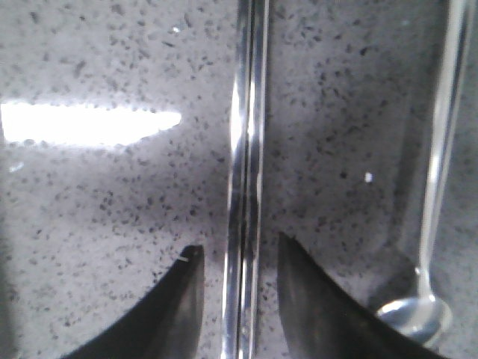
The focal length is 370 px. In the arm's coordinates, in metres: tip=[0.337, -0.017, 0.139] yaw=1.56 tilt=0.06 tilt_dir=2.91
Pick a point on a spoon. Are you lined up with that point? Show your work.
Spoon: at (422, 317)
Where the gripper would land: (244, 239)
Error right in the image ~ 0.072 m
Error up in the image ~ -0.040 m
Image right, in the arm's axes = (cos(yaw), sin(yaw)) = (cos(1.56), sin(1.56)) = (0.011, 1.000)
Image up, in the arm's axes = (-sin(yaw), cos(yaw)) = (-1.000, 0.011)
Move = error right * image right + error up * image up = 0.072 * (0.011, 1.000) + (-0.040) * (-1.000, 0.011) = (0.041, 0.072) m
Target = tip + move = (0.337, -0.017) + (0.041, 0.072) = (0.378, 0.055) m
Distance to move = sqrt(0.041**2 + 0.072**2) = 0.083 m
Lined up (within 0.02 m)? 0.083 >= 0.02, so no
